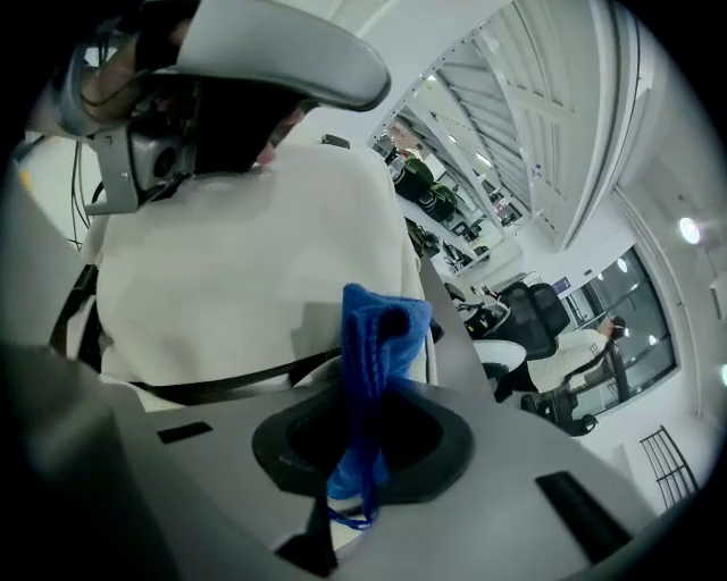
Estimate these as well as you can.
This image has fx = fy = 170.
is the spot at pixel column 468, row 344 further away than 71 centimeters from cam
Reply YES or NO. NO.
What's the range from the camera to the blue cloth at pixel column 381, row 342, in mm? Maybe 83 millimeters.
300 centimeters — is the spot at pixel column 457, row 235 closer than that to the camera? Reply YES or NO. YES.
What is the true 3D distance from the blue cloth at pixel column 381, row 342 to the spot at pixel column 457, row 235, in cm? It comes to 179.8 centimeters.
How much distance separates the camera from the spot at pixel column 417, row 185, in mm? Around 1012 millimeters.
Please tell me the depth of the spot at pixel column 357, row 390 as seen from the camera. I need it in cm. Approximately 8.0 centimeters.
